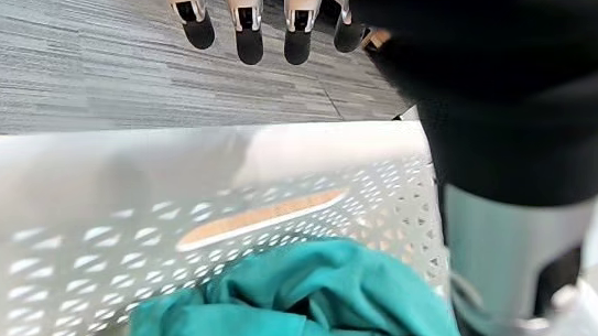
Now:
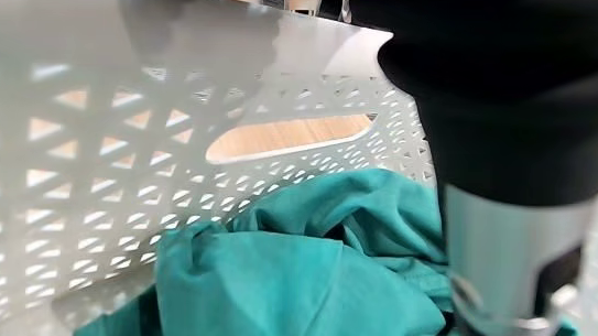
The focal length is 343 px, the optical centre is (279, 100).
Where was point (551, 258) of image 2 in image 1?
on the gripper
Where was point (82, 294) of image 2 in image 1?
out of view
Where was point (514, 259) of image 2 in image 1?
on the gripper
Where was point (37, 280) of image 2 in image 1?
out of view
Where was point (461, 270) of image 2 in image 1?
on the gripper
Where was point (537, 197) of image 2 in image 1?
on the gripper
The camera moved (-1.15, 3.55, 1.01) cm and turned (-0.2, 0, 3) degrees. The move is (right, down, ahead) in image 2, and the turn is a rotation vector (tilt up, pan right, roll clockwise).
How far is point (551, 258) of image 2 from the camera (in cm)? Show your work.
In image 1: it moves with the camera, so can't triangulate
Depth ≈ 6.4 cm
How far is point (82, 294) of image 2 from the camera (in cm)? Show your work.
In image 1: out of view, so can't triangulate
Depth ≈ 15.6 cm
